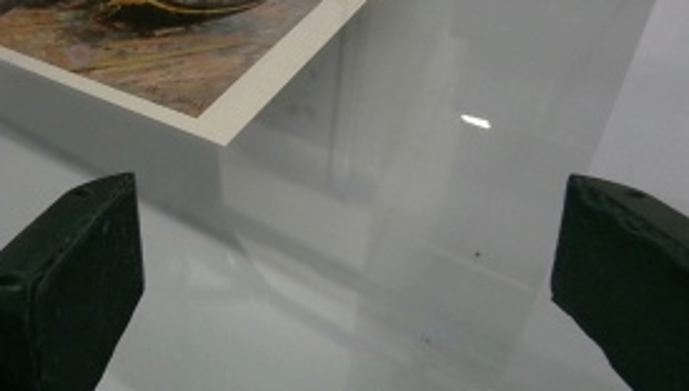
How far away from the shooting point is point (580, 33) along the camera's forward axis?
19.6cm

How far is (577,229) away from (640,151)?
9.2cm

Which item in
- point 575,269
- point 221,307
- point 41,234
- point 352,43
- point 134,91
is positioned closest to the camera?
point 41,234

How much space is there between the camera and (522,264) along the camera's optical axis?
159mm

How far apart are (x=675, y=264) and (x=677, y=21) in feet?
0.497

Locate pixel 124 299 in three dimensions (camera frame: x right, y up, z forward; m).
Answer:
(-0.036, -0.017, 0.088)

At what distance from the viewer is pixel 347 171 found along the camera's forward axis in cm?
18.2

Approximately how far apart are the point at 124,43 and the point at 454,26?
12.0 centimetres

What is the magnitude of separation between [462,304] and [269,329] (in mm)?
55

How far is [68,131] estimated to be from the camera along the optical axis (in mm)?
211

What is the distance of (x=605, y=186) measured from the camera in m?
0.094

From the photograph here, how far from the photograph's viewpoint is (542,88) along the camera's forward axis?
0.612 feet

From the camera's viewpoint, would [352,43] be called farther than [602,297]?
Yes

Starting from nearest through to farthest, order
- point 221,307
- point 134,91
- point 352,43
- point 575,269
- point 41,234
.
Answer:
point 41,234, point 575,269, point 134,91, point 221,307, point 352,43

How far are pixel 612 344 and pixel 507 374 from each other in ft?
0.200

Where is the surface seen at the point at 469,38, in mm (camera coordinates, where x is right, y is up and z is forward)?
(46, 58, 202)

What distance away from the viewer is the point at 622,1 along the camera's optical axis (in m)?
0.200

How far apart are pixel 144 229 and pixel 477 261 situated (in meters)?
0.109

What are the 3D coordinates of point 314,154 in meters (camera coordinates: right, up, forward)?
(-0.011, 0.014, 0.187)

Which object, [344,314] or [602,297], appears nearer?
[602,297]

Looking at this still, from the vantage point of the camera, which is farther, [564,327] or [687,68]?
[687,68]

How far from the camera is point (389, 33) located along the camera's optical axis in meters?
0.209

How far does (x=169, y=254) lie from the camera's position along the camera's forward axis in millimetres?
177
